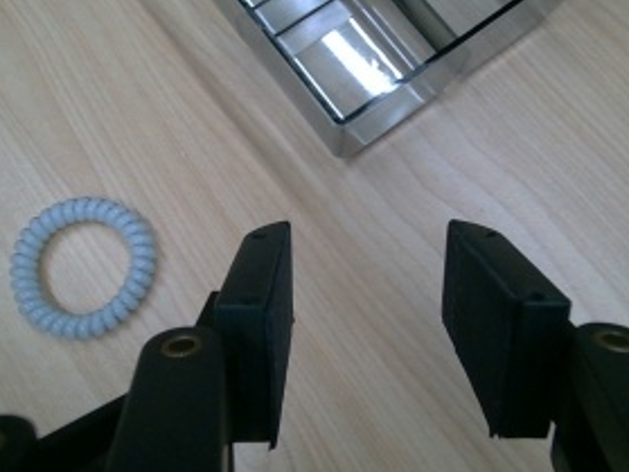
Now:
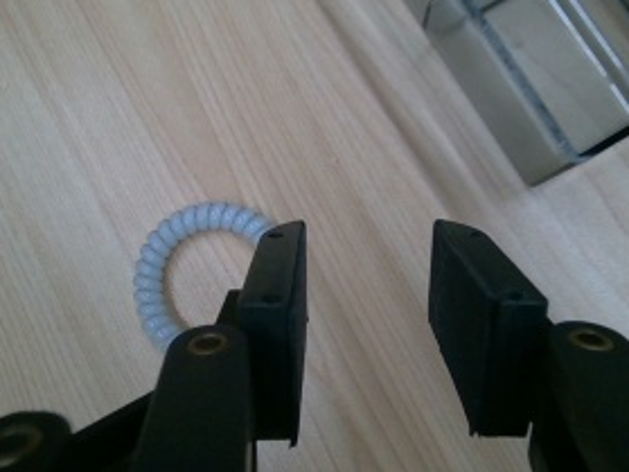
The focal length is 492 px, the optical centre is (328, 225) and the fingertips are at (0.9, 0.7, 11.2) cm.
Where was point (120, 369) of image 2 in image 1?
[3, 353]
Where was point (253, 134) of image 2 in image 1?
[113, 139]
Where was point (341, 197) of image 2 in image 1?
[191, 184]
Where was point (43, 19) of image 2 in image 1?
out of view
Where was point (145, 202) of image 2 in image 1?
[19, 205]
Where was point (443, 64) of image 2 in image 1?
[265, 69]
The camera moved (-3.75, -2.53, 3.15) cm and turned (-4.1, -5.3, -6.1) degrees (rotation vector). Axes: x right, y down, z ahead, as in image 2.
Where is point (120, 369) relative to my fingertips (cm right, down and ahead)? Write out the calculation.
Match in image 1: (3, 353)
Lens distortion: small
Without the rotation = (3, 353) rotated by (4.1, 5.3, 6.1) degrees = (59, 280)
Shift in y = 280 − 369 = -89 px
Pixels from centre = 280 − 225 = 55 px
Depth = (focal length × move down − pixels from centre × move ahead) / shift = (492 × (-2.53) − 55 × 3.15) / (-89) = (-1244.76 − 173.25) / (-89) = -1418.01 / (-89) = 15.9 cm
Right of the camera = (x − centre x) × depth / focal length = (120 − 328) × 15.9 / 492 = -6.7 cm
Down from the camera = (y − centre y) × depth / focal length = (369 − 225) × 15.9 / 492 = 4.7 cm
From the fingertips = (right, down, depth) − fingertips = (-6.7, 4.7, 15.9) − (0.9, 0.7, 11.2) = (-7.6, 4.0, 4.7) cm
Would the fingertips close on that exact spot? no
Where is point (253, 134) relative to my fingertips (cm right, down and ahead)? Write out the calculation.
Match in image 1: (113, 139)
Lens distortion: small
Without the rotation = (113, 139) rotated by (4.1, 5.3, 6.1) degrees = (174, 86)
Shift in x = 174 − 253 = -79 px
Pixels from centre = 174 − 328 = -154 px
Depth = (focal length × move right − pixels from centre × move ahead) / shift = (492 × (-3.75) − (-154) × 3.15) / (-79) = (-1845 − (-485.1)) / (-79) = -1359.9 / (-79) = 17.2 cm
Right of the camera = (x − centre x) × depth / focal length = (253 − 328) × 17.2 / 492 = -2.6 cm
Down from the camera = (y − centre y) × depth / focal length = (134 − 225) × 17.2 / 492 = -3.2 cm
From the fingertips = (right, down, depth) − fingertips = (-2.6, -3.2, 17.2) − (0.9, 0.7, 11.2) = (-3.5, -3.9, 6.0) cm
Would the fingertips close on that exact spot? no
